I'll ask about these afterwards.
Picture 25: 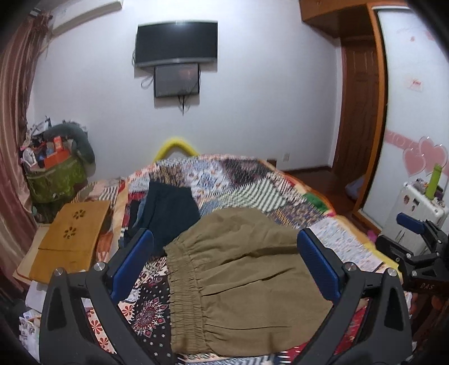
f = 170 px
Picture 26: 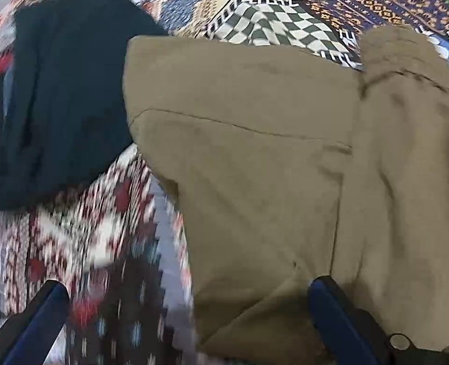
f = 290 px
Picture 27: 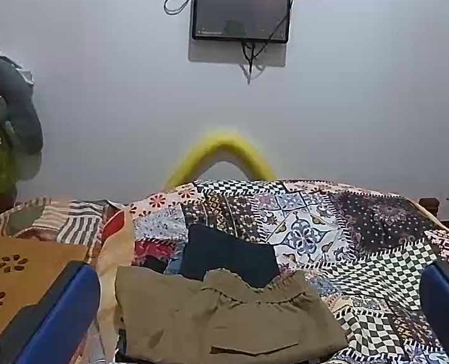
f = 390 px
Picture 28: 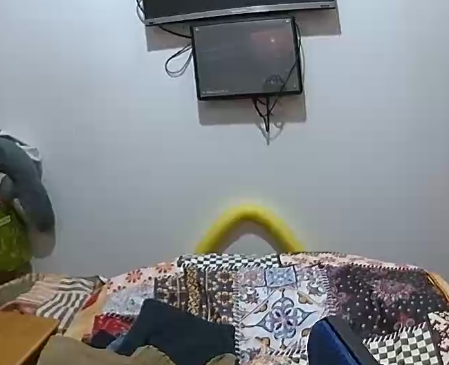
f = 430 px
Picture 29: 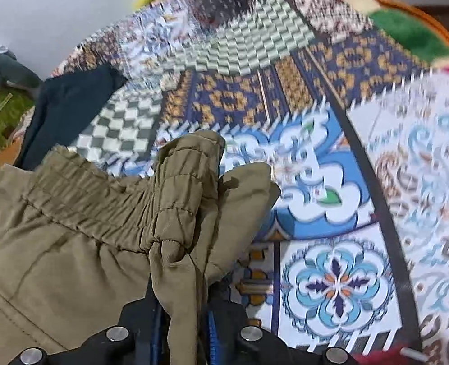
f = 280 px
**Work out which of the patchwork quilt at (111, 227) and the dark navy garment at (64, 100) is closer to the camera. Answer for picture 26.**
the patchwork quilt

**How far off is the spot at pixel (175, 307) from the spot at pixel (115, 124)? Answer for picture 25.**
about 1.600 m

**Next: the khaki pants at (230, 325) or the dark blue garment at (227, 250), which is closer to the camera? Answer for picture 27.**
the khaki pants

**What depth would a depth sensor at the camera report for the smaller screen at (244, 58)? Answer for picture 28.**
about 1.519 m

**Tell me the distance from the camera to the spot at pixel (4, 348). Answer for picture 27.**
about 0.076 m

